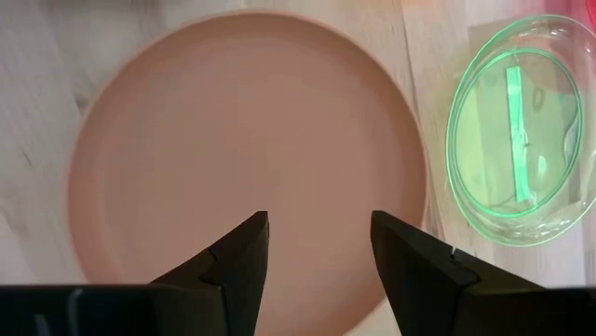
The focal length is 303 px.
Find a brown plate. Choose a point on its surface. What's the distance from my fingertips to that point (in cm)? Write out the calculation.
Where the fingertips would meet: at (325, 222), depth ≈ 10.9 cm
Brown plate: at (242, 140), depth ≈ 15.9 cm
Forward = object depth - fingertip depth = 15.9 - 10.9 = 5.0 cm
Right of the fingertips ≈ -3.9 cm
Down from the fingertips ≈ -3.4 cm
Distance = √(forward² + right² + down²) = √(5.0² + (-3.9)² + (-3.4)²) = 7.2 cm
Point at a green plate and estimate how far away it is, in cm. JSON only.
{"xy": [521, 130], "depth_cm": 21.5}
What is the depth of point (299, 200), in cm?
17.3
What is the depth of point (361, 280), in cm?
19.1
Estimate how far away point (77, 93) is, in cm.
13.6
